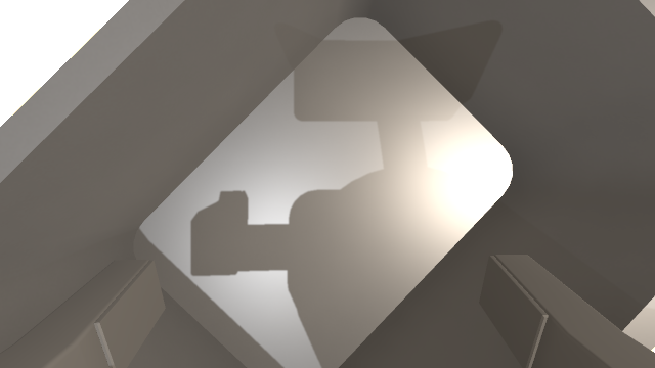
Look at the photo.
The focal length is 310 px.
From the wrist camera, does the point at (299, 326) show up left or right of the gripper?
left

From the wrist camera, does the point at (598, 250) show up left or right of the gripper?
right

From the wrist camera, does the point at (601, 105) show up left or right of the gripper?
right

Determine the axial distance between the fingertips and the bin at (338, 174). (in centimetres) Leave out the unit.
8

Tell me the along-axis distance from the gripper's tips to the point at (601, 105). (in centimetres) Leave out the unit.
3

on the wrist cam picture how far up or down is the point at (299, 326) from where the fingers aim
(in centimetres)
7 down

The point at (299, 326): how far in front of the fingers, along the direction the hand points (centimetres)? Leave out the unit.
5

